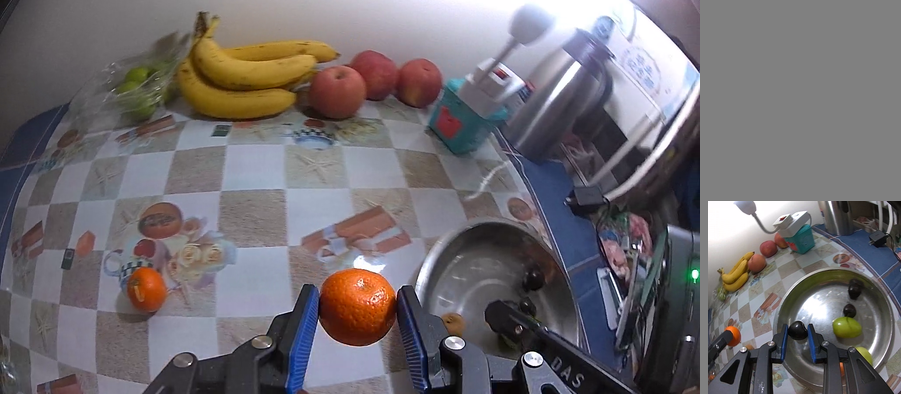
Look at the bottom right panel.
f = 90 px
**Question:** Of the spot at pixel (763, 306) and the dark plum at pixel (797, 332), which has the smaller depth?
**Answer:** dark plum at pixel (797, 332)

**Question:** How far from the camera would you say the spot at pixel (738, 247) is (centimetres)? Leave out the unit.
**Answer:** 30.2

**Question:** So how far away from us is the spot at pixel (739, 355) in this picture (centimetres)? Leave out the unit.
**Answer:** 4.9

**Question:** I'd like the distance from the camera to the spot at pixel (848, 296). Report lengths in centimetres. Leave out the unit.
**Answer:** 17.9

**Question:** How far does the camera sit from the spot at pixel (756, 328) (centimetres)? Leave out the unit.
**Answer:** 21.2

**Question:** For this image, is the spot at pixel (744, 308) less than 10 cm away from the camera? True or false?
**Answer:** False

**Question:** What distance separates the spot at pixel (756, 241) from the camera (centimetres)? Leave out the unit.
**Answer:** 32.1

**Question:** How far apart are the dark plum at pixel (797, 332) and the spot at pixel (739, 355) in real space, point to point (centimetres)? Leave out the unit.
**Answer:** 7.6

